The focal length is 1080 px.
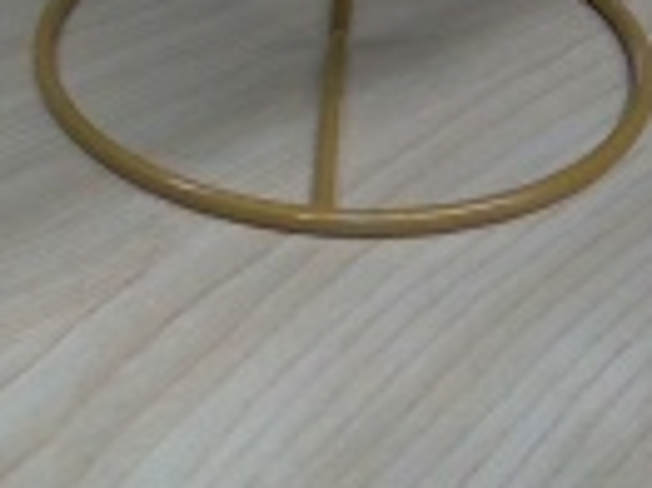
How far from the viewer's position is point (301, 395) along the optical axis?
198mm

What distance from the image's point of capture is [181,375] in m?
0.20

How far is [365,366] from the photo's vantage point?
0.671 feet

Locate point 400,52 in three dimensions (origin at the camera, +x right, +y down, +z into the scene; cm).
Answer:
(1.9, -5.1, 28.8)

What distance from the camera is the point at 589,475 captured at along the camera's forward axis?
0.623 feet

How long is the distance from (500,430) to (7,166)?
0.12 metres

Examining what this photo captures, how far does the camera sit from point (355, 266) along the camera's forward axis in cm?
22.4

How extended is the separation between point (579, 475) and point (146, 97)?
138mm

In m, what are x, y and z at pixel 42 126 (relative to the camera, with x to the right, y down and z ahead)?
(-0.069, -0.028, 0.255)

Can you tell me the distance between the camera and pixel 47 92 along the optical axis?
25.9 cm

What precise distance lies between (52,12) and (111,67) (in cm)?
2.8

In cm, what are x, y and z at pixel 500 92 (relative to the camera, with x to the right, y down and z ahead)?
(4.3, -3.8, 27.5)

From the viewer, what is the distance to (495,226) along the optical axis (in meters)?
0.24

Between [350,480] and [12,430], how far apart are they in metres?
0.06

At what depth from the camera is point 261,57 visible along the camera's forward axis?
28.2cm

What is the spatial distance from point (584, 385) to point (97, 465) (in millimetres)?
89

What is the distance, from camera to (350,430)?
0.19 metres

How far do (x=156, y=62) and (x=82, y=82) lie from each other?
21 millimetres
